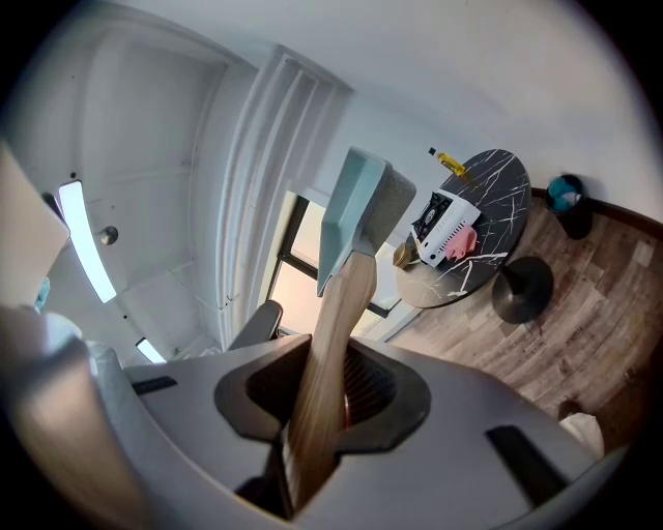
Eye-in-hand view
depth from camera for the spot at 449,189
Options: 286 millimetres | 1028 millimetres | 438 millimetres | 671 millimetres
671 millimetres
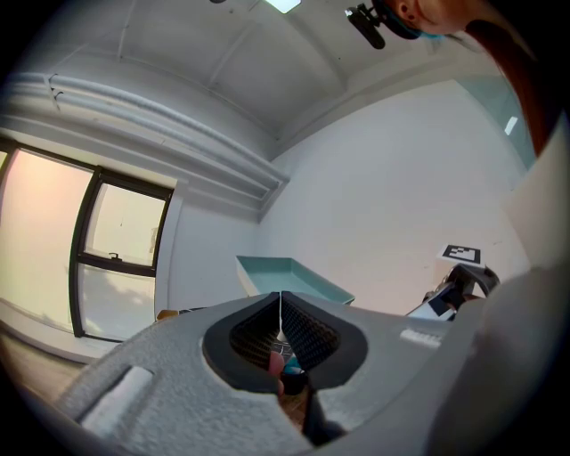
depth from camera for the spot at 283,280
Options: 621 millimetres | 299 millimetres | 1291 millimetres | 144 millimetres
299 millimetres
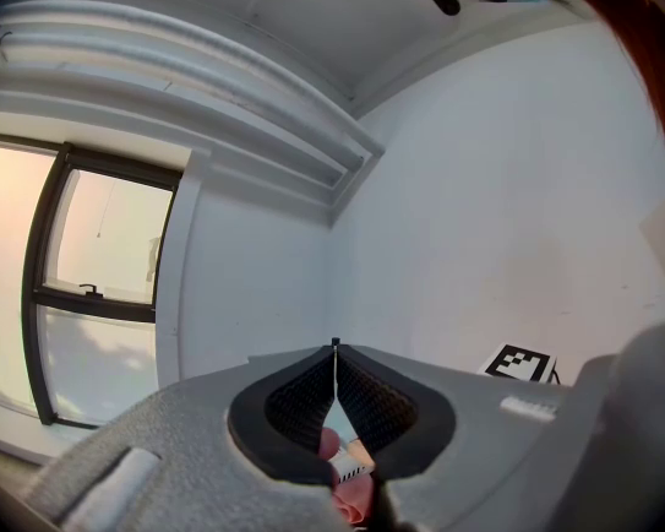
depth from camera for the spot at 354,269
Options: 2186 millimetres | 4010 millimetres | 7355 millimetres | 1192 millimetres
1192 millimetres
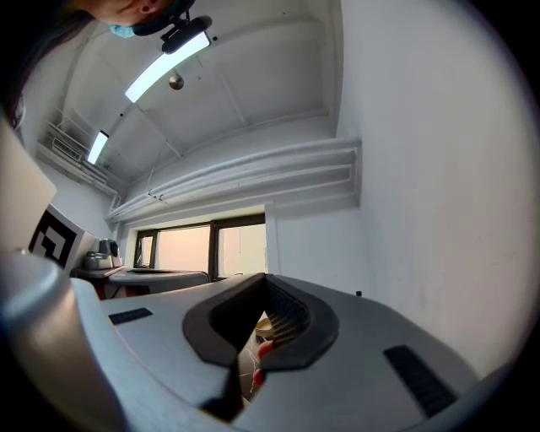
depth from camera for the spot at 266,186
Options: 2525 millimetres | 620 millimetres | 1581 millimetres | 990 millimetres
1581 millimetres
